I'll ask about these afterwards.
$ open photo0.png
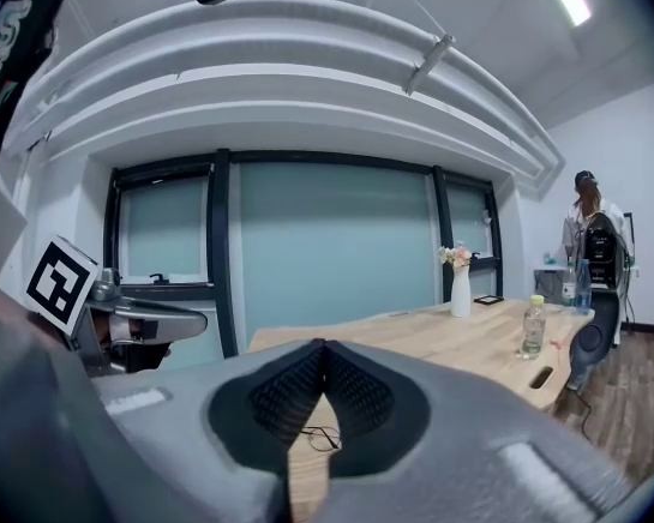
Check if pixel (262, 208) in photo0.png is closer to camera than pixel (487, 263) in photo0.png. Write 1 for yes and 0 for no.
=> 1
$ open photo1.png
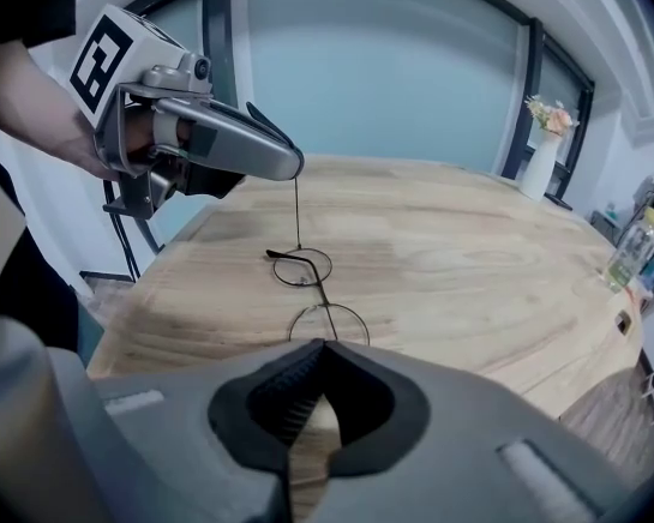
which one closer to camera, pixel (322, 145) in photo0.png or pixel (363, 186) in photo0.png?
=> Pixel (322, 145) in photo0.png.
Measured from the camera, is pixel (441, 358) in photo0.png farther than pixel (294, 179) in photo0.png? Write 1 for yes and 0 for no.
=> 0
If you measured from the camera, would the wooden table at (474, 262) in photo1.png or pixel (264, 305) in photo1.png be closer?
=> Pixel (264, 305) in photo1.png.
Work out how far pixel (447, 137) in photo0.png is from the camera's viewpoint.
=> 1118 millimetres.
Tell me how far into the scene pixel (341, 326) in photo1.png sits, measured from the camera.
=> 138 millimetres.
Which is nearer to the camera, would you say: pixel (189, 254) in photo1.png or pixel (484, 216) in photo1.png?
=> Pixel (189, 254) in photo1.png.
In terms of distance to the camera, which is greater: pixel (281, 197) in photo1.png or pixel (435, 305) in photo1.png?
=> Pixel (281, 197) in photo1.png.
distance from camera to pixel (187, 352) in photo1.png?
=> 112 millimetres.
